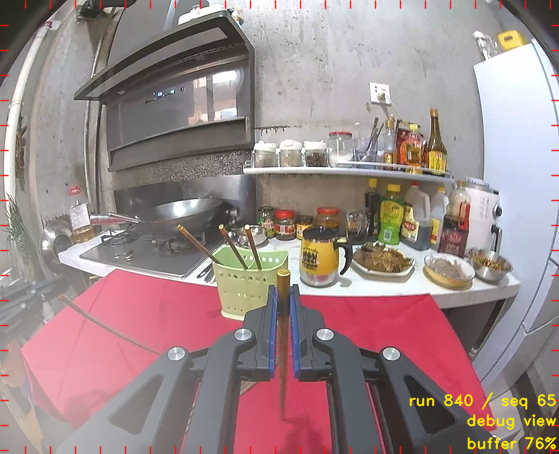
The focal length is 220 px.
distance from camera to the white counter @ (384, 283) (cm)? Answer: 53.1 cm
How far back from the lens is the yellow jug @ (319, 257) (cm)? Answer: 50.0 cm
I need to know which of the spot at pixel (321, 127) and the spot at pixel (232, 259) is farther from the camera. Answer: the spot at pixel (321, 127)
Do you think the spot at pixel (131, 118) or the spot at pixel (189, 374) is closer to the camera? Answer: the spot at pixel (189, 374)
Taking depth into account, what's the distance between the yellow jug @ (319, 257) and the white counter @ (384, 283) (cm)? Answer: 21.0 cm
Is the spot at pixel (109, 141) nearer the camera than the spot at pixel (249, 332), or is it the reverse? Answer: the spot at pixel (249, 332)
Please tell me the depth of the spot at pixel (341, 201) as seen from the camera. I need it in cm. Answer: 83.1 cm
